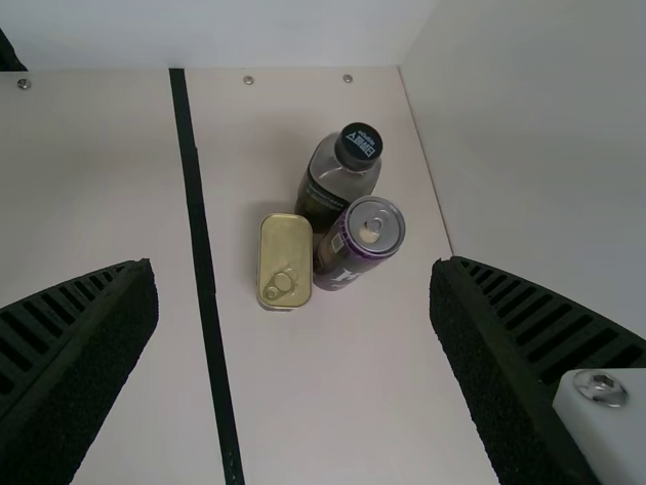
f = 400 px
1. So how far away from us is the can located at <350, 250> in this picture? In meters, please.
It's 0.340m away.
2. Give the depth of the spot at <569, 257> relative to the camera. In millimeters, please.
I'd estimate 365mm.
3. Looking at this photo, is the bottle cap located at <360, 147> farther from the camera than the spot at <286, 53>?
no
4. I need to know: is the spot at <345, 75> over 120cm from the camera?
no
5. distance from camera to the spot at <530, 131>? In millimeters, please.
Somewhere near 389mm.
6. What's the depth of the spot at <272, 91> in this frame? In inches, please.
About 21.0in.
